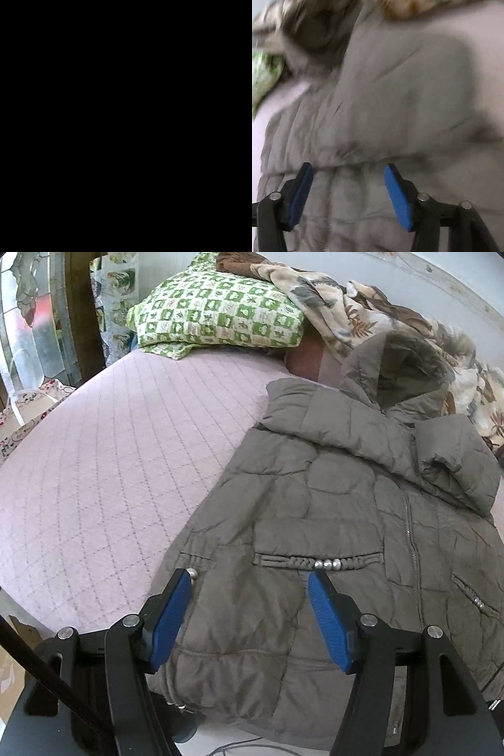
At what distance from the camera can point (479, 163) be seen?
0.491 ft

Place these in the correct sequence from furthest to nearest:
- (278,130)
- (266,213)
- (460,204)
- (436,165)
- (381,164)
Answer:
1. (278,130)
2. (381,164)
3. (436,165)
4. (460,204)
5. (266,213)

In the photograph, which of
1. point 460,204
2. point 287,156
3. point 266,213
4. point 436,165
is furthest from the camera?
point 287,156

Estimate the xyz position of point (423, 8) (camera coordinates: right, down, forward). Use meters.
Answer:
(0.145, -0.319, 0.327)

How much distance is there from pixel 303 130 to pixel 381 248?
0.278m

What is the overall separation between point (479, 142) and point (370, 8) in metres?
0.322

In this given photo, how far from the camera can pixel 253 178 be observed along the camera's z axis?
385 millimetres

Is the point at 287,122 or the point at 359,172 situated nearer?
the point at 359,172

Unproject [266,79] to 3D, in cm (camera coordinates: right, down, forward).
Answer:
(-40.0, -17.6, 44.7)

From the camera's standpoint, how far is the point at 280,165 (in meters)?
0.294

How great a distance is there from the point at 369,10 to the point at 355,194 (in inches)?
14.02

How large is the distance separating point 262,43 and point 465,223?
632 mm

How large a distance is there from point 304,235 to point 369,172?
0.163 meters

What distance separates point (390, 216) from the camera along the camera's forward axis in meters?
0.168

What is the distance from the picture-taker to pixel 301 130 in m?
0.313

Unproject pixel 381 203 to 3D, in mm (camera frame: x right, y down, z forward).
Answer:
(8, 98, 183)

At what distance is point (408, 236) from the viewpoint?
0.146m

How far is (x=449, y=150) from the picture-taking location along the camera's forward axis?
0.581 ft

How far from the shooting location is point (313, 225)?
0.203 meters

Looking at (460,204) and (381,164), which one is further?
(381,164)

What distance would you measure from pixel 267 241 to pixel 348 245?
0.173 metres

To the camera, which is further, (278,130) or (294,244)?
(278,130)

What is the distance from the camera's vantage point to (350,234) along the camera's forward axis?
17.3 centimetres
